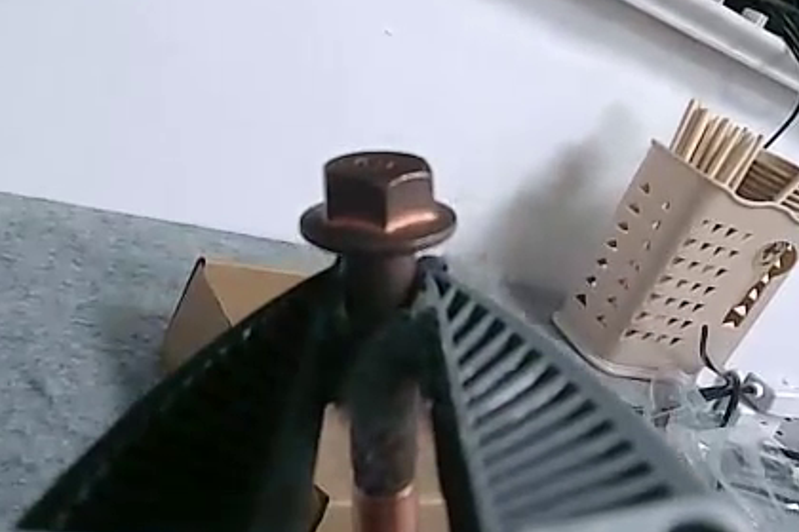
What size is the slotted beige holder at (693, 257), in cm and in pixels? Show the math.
True span ≈ 15.2 cm
Edges: (630, 375), (733, 192)
Span in the image = sqrt((733 - 630)^2 + (375 - 192)^2) = 210 px
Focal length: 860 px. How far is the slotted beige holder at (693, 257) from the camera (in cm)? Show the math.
Distance from the camera = focal length * true span / span in the image = 860 * 15.2 / 210 = 62.2 cm
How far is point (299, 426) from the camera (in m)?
0.099
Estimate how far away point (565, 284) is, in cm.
71.9
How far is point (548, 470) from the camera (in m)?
0.086
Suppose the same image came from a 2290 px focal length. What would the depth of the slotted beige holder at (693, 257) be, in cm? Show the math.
Distance from the camera = focal length * true span / span in the image = 2290 * 15.2 / 210 = 165.8 cm
